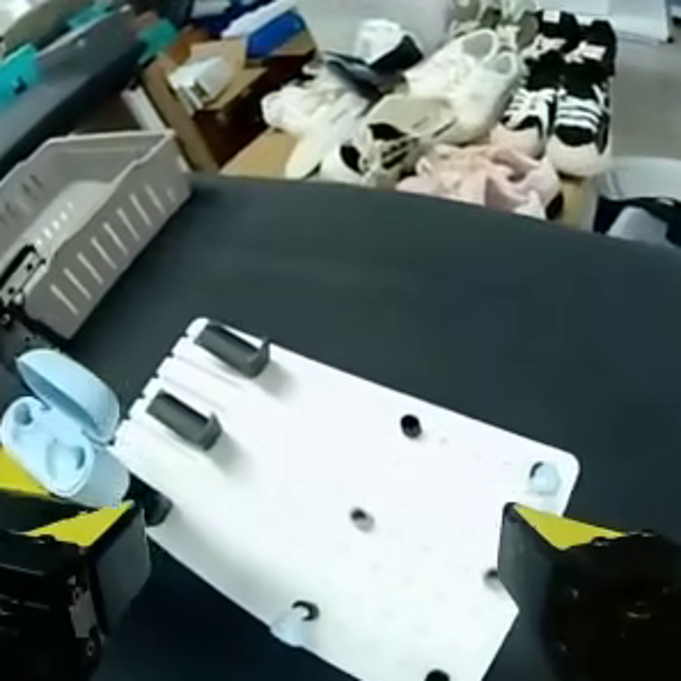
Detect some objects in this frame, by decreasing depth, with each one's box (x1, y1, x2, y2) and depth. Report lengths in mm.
white shoe: [406, 30, 500, 99], 804 mm
white shoe: [443, 50, 523, 144], 779 mm
white shoe: [319, 94, 452, 188], 707 mm
black sneaker: [546, 60, 610, 177], 657 mm

